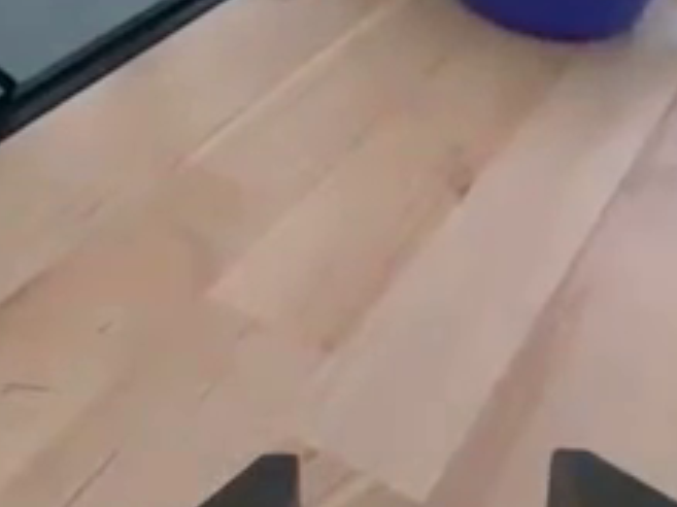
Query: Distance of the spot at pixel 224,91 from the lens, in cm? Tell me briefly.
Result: The spot at pixel 224,91 sits 40.9 centimetres from the camera.
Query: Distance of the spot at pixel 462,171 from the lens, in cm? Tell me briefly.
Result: The spot at pixel 462,171 sits 38.6 centimetres from the camera.
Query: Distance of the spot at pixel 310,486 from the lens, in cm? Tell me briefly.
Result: The spot at pixel 310,486 sits 26.3 centimetres from the camera.
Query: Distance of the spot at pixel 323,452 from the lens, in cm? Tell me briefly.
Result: The spot at pixel 323,452 sits 27.2 centimetres from the camera.
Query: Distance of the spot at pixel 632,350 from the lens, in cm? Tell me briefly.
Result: The spot at pixel 632,350 sits 32.0 centimetres from the camera.
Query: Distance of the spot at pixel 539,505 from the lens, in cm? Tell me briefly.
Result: The spot at pixel 539,505 sits 26.7 centimetres from the camera.
